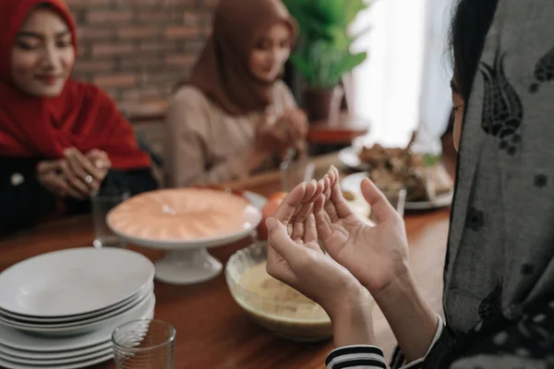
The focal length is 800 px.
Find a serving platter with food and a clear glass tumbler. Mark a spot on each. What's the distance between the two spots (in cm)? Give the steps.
Serving platter with food: pixel (403, 176), depth ≈ 180.3 cm
Clear glass tumbler: pixel (102, 211), depth ≈ 155.9 cm
Gap in the image plane ≈ 63.0 cm
Depth gap = 180.3 - 155.9 = 24.4 cm
Straight-line distance = √(gap in the image plane² + depth gap²) = √(63.0² + 24.4²) = 67.6 cm
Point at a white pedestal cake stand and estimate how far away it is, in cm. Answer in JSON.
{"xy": [194, 253], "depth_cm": 146.4}
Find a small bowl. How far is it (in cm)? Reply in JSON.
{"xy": [275, 308], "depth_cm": 125.1}
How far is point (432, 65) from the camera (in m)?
3.430
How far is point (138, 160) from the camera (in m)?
2.014
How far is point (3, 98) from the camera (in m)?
1.845
